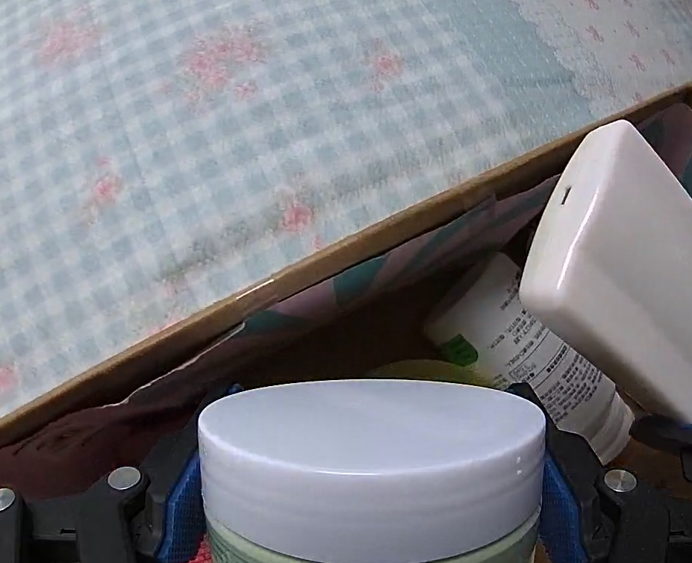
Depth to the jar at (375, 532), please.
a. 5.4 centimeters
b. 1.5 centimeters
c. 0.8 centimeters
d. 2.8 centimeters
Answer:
a
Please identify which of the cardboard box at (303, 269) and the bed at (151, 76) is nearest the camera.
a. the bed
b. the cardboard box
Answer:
b
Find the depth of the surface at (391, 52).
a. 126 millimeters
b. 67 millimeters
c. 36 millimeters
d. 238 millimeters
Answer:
d
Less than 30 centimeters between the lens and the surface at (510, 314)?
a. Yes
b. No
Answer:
a
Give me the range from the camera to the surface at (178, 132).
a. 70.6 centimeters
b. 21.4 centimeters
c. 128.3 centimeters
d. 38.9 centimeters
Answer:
b
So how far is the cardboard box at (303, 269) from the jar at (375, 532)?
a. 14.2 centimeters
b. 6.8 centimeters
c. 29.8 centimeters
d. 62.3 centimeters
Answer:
b
